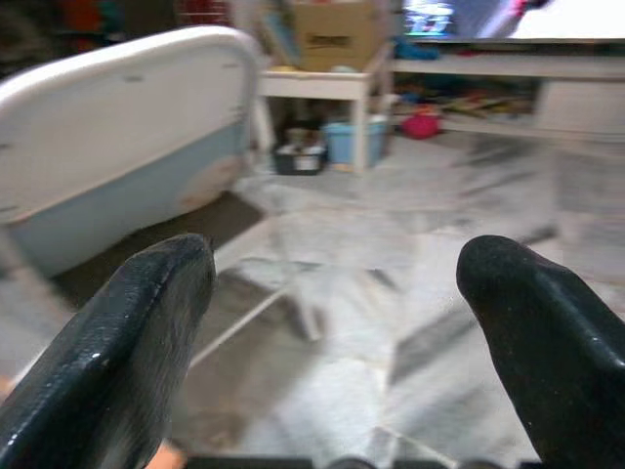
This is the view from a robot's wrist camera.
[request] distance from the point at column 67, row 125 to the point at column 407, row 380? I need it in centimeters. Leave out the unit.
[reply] 79.2
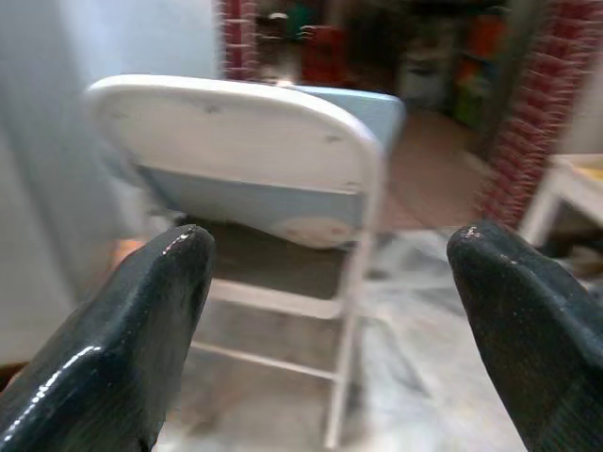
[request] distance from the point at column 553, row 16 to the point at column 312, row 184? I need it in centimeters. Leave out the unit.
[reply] 95.7
